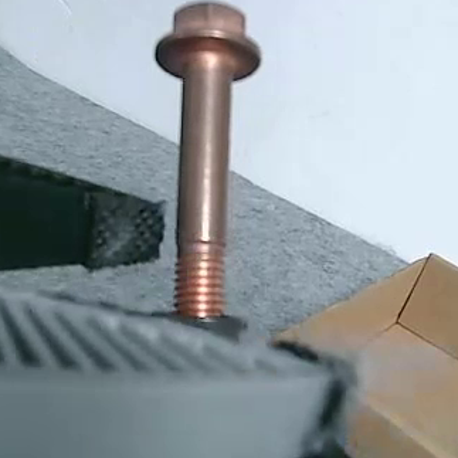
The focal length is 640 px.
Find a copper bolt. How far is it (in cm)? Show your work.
Pixel: (206, 50)
Opposite edges: (207, 2), (207, 316)
Size in the image = 316 - 2 = 314 px
Real size ≈ 5.2 cm
Distance = focal length * real size / size in the image = 640 * 5.2 / 314 = 10.6 cm
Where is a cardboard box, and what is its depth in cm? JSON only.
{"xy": [453, 353], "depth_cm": 37.1}
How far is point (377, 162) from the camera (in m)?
0.469
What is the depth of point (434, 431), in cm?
31.3
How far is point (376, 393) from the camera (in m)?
0.328
